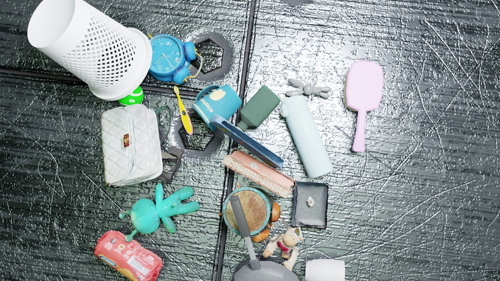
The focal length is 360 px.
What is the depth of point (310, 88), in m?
0.899
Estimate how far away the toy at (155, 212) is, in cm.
88.8
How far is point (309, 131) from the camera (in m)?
0.857
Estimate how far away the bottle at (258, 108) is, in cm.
89.7
